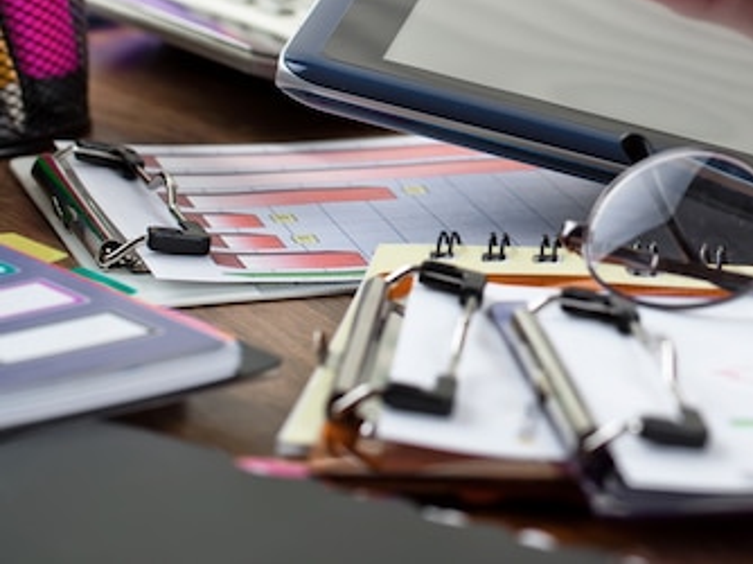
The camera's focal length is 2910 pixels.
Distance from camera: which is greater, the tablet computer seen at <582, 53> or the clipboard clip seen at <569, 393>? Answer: the tablet computer
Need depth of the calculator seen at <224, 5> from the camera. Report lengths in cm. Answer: 88.8 centimetres
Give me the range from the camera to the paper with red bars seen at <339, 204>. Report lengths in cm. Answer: 77.5 centimetres
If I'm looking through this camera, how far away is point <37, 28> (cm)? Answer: 81.2 centimetres
